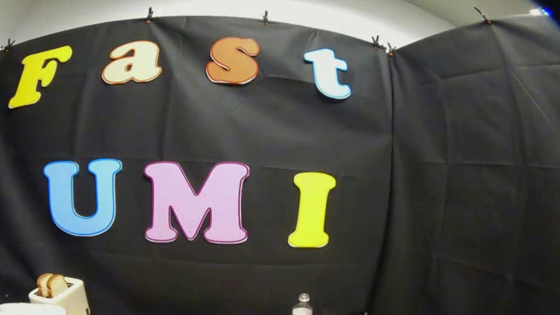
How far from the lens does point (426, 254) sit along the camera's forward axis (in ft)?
2.769

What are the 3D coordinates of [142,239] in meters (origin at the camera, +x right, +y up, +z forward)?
(-0.470, -0.307, 0.776)

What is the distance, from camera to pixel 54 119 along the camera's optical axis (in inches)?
27.74

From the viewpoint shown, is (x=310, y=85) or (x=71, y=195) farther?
(x=310, y=85)

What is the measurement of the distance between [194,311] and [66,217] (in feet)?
2.047

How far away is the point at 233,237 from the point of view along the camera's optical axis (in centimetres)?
85.6

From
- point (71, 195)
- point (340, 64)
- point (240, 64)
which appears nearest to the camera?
point (71, 195)

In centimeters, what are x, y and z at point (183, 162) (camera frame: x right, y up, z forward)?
(-32.5, -1.1, 86.2)

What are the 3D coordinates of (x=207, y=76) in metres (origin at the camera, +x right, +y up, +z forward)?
(-0.259, 0.361, 0.944)

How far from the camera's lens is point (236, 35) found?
102.1 cm

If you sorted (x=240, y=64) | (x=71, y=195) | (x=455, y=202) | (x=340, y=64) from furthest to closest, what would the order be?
1. (x=340, y=64)
2. (x=240, y=64)
3. (x=455, y=202)
4. (x=71, y=195)

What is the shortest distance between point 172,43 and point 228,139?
1.725ft

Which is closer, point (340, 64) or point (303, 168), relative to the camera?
point (303, 168)

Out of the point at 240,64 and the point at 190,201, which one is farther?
the point at 240,64

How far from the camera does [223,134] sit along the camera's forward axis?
917 mm

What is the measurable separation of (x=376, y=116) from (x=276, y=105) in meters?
0.463

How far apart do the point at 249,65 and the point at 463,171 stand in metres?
0.936

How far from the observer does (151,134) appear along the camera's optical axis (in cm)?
84.6

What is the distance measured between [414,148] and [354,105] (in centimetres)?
32.9

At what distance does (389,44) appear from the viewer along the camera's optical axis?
51.75 inches

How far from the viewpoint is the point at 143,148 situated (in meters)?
0.832

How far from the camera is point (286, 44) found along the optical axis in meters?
1.082

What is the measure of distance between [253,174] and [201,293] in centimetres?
51.9
